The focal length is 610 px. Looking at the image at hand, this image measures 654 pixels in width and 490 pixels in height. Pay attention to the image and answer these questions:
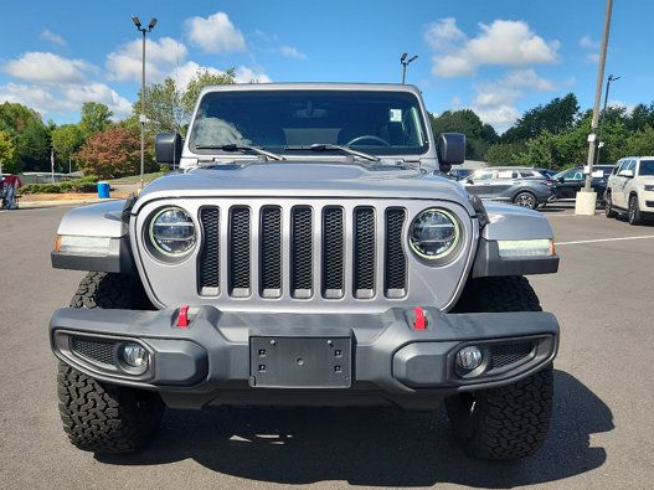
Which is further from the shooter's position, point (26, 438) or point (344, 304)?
point (26, 438)

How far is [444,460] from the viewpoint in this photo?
2.97 metres

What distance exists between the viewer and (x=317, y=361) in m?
2.21

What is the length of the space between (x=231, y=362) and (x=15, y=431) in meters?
1.73

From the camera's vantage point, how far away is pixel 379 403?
242 cm

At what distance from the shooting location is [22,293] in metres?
6.91

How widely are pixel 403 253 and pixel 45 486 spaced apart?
1.86m

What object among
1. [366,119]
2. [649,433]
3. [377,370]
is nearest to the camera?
[377,370]

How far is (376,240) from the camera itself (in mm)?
2453

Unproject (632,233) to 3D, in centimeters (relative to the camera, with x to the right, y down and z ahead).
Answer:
(682, -25, 1387)

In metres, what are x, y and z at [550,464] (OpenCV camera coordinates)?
(1.07, 1.06, 2.96)

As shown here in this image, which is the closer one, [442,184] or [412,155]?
[442,184]

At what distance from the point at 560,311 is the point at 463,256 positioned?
4213mm

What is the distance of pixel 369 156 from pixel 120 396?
1.88 metres

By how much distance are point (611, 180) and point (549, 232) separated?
16.9 m

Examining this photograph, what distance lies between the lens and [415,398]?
92.8 inches

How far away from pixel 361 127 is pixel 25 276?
19.9ft

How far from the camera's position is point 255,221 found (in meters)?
2.43

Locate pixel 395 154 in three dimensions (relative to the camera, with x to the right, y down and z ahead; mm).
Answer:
(421, -561, 3803)

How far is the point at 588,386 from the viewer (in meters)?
4.05

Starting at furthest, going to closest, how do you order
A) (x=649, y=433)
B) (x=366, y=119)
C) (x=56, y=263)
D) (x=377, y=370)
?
(x=366, y=119), (x=649, y=433), (x=56, y=263), (x=377, y=370)

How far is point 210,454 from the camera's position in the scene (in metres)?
2.99
